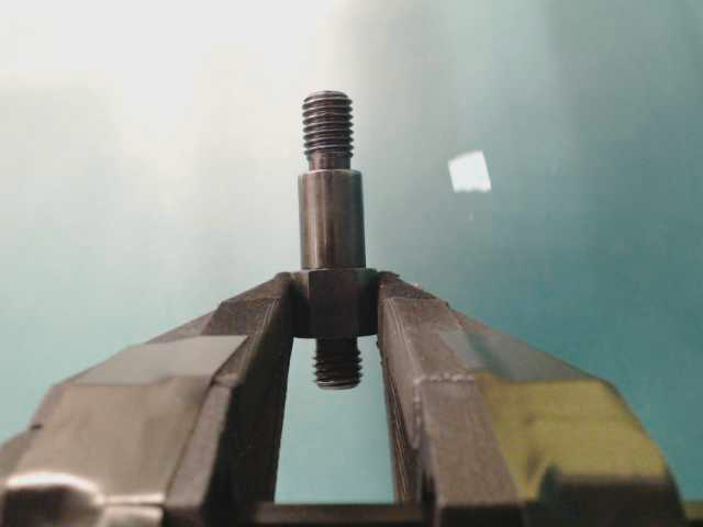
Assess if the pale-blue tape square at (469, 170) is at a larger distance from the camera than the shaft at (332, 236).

yes

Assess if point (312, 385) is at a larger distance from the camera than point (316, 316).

yes

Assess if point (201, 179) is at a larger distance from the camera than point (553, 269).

yes

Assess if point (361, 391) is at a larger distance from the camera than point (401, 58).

no

